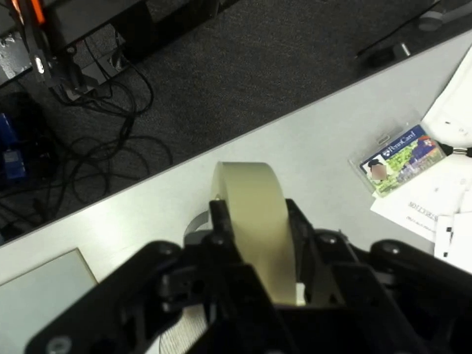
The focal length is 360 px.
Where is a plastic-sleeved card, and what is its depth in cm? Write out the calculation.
Position in the image: (412, 153)
Opposite edges: (389, 143), (412, 178)
Size in pixels = √((412 − 389)² + (178 − 143)²) = 42 px
Real size ≈ 5.6 cm
Distance from the camera = focal length × real size ÷ size in pixels = 360 × 5.6 ÷ 42 = 48.0 cm
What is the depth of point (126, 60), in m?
1.153
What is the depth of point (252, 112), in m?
1.233
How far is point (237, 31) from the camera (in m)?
1.184
